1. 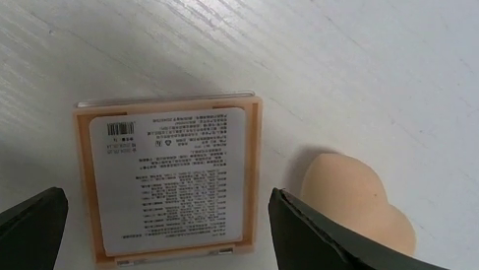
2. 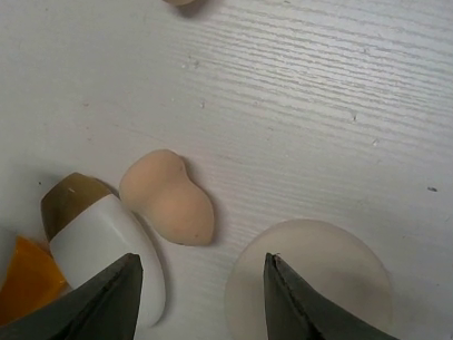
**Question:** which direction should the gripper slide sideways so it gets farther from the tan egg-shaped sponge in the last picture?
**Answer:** Right

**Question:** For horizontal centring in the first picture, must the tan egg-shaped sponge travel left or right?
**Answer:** Left

